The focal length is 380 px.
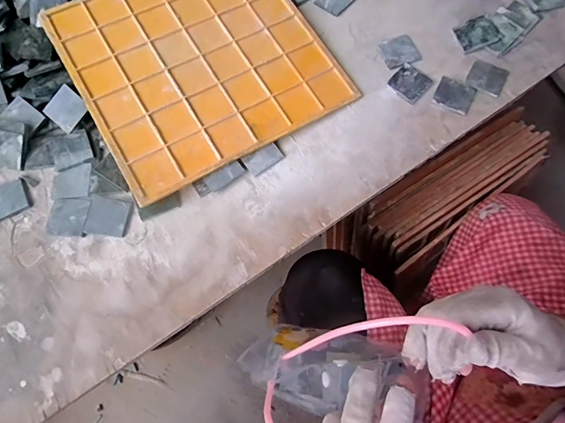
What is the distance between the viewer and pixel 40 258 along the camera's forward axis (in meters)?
0.47

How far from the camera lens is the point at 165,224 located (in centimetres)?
47.8

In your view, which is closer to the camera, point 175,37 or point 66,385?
point 66,385

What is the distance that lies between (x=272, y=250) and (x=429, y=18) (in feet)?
1.39

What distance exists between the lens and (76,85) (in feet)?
1.63

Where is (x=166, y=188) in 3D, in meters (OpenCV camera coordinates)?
(-0.142, -0.028, 0.465)

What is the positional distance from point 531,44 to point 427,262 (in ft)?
1.20

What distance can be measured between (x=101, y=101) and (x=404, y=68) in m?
0.41

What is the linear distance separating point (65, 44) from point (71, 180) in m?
0.18

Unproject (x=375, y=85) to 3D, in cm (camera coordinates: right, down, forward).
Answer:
(13.0, -17.6, 53.2)

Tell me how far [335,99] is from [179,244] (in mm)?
281

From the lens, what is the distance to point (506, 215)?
1.760 feet

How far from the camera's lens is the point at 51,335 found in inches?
17.33

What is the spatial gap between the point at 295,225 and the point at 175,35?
313 millimetres

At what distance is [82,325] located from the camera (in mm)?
441

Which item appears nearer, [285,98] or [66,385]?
[66,385]

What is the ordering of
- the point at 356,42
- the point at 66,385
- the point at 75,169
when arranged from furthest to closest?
the point at 356,42, the point at 75,169, the point at 66,385

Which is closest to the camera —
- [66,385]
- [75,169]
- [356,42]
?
[66,385]

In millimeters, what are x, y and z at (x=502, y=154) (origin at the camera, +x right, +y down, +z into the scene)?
(372, -97, 646)

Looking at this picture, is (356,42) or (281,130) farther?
(356,42)

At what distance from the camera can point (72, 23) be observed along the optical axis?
517mm

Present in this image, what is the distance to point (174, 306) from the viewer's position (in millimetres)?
446

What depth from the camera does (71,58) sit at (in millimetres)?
503
